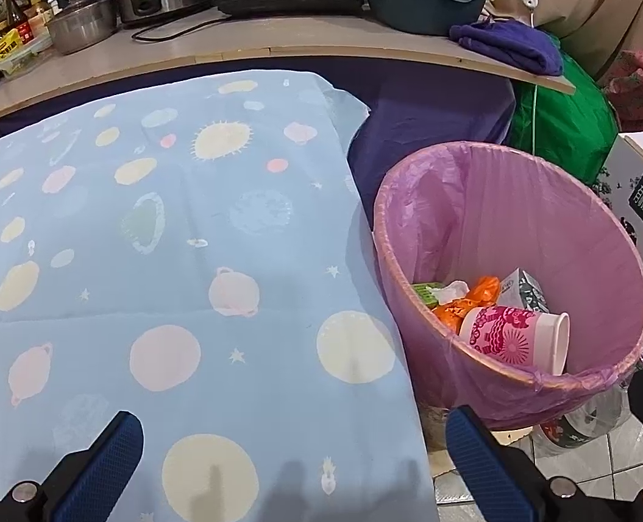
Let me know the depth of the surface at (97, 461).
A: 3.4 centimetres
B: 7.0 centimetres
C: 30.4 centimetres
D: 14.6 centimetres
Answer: B: 7.0 centimetres
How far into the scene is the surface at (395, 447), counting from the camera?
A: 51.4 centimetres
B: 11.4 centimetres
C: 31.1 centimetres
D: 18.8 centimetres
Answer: D: 18.8 centimetres
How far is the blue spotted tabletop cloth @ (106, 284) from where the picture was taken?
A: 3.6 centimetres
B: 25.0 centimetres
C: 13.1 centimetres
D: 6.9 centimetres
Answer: B: 25.0 centimetres
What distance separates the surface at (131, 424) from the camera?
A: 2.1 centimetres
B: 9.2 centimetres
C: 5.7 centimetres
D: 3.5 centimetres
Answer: B: 9.2 centimetres
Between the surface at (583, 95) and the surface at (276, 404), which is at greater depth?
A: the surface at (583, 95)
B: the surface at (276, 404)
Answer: A: the surface at (583, 95)
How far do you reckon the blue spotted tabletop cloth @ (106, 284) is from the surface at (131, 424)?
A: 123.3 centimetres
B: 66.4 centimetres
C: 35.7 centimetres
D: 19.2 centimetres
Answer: D: 19.2 centimetres
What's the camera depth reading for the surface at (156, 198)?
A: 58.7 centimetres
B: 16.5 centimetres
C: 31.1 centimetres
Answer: C: 31.1 centimetres
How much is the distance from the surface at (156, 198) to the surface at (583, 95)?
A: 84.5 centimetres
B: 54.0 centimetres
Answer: A: 84.5 centimetres
